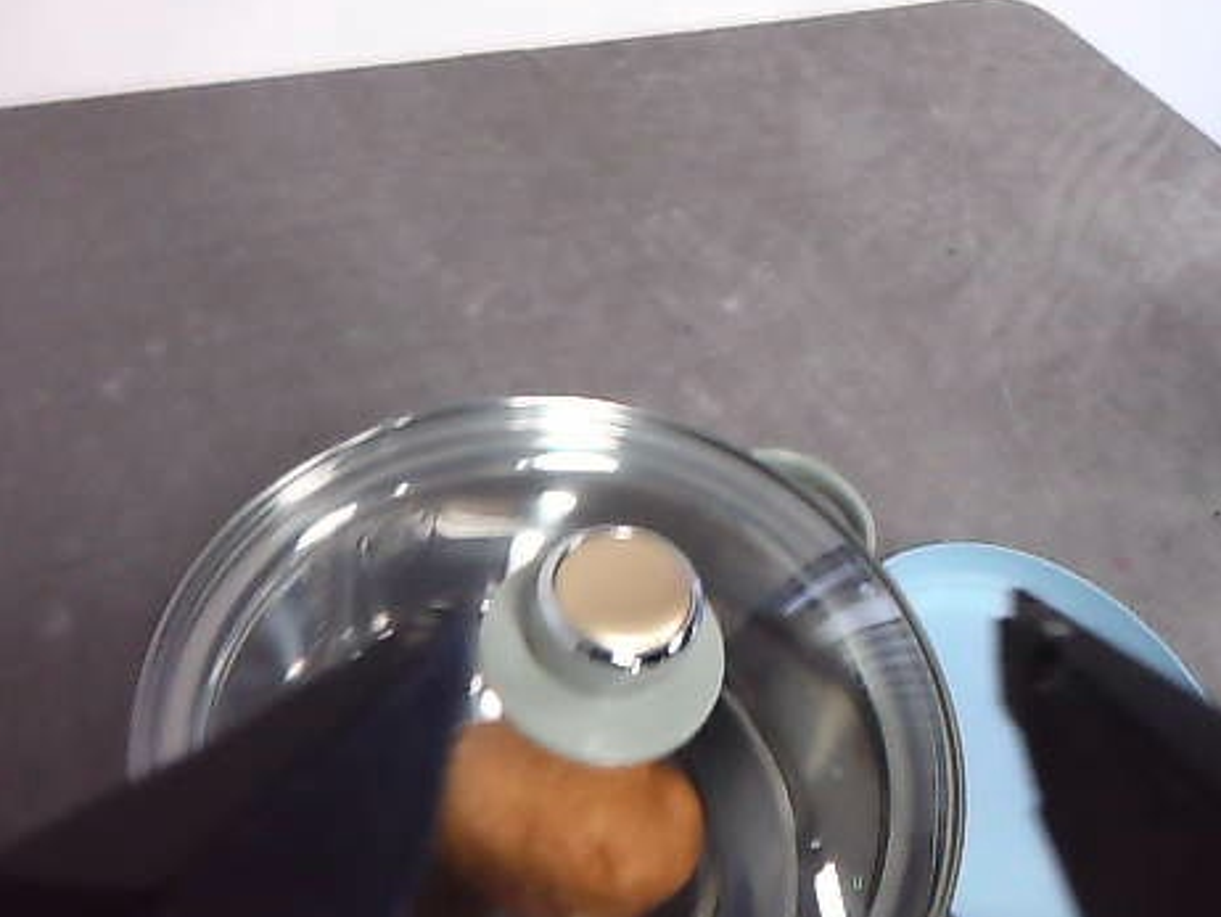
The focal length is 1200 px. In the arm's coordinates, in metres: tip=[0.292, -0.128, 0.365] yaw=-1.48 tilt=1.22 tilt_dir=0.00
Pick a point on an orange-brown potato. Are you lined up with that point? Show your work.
Orange-brown potato: pixel (572, 825)
Going straight down, the gripper lands: below the image
Gap right in the image: about 0.006 m
Gap up in the image: about 0.118 m
Image right, in the arm's axes = (cos(yaw), sin(yaw)) = (cos(-1.48), sin(-1.48)) = (0.091, -0.996)
Image up, in the arm's axes = (-sin(yaw), cos(yaw)) = (0.996, 0.091)
Move = gap right * image right + gap up * image up = 0.006 * (0.091, -0.996) + 0.118 * (0.996, 0.091) = (0.118, 0.005) m
Target = tip + move = (0.292, -0.128) + (0.118, 0.005) = (0.410, -0.123) m
Distance to move = sqrt(0.118^2 + 0.005^2) = 0.118 m
Lined up (within 0.02 m)? 0.118 >= 0.02, so no
